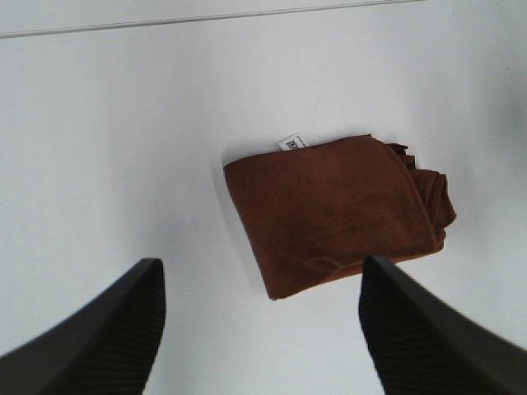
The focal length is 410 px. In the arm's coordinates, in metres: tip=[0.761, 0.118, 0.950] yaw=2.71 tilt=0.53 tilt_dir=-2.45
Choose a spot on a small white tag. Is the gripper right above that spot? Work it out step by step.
Small white tag: at (293, 141)
Spot straight below the gripper: (189, 244)
Error right in the image ≈ 0.089 m
Error up in the image ≈ 0.091 m
Image right, in the arm's axes = (cos(yaw), sin(yaw)) = (cos(2.71), sin(2.71)) = (-0.908, 0.418)
Image up, in the arm's axes = (-sin(yaw), cos(yaw)) = (-0.418, -0.908)
Move = error right × image right + error up × image up = 0.089 × (-0.908, 0.418) + 0.091 × (-0.418, -0.908) = (-0.119, -0.045) m
Target = tip + move = (0.761, 0.118) + (-0.119, -0.045) = (0.642, 0.073) m
Length of the move = √((-0.119)² + (-0.045)²) = 0.127 m
Lined up (within 0.02 m)? 0.127 ≥ 0.02, so no
